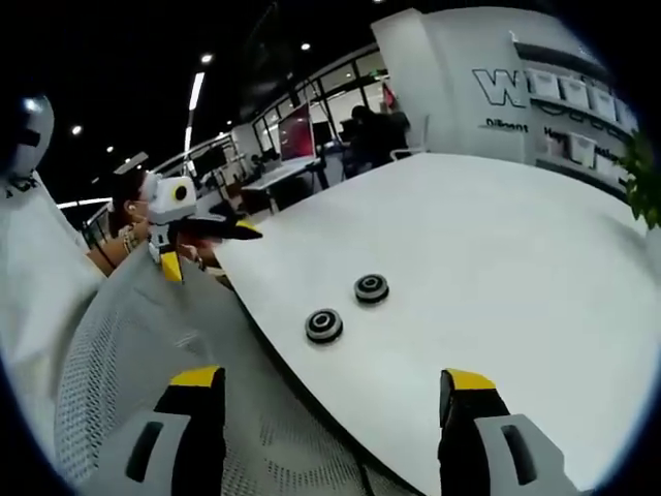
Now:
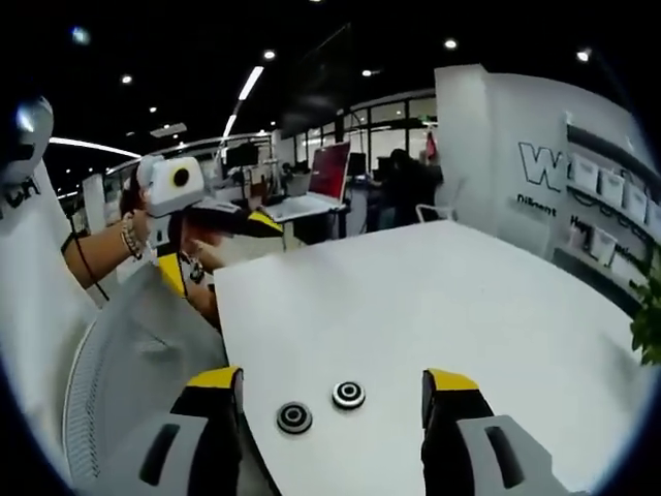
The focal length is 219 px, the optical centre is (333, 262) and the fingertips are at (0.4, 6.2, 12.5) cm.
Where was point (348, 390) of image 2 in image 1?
[369, 282]
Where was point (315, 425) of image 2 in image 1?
[344, 329]
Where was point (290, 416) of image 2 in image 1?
[319, 322]
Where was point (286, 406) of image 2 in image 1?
[313, 314]
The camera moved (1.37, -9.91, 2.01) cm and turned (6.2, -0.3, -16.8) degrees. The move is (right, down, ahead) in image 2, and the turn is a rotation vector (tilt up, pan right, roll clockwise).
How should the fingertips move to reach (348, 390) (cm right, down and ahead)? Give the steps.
Match in image 1: (369, 282)
Lens distortion: too large to triangulate
Depth ~ 24.9 cm
Right of the camera ~ 2.0 cm
Down from the camera ~ 16.5 cm
From the fingertips = (right, down, depth) - fingertips = (2.0, 16.5, 24.9) - (0.4, 6.2, 12.5) = (1.6, 10.3, 12.4) cm
Between the fingers? no
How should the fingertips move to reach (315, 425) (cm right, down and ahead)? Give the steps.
Match in image 1: (344, 329)
Lens distortion: too large to triangulate
Depth ~ 21.7 cm
Right of the camera ~ -2.3 cm
Down from the camera ~ 20.3 cm
From the fingertips = (right, down, depth) - fingertips = (-2.3, 20.3, 21.7) - (0.4, 6.2, 12.5) = (-2.7, 14.1, 9.2) cm
Between the fingers? no
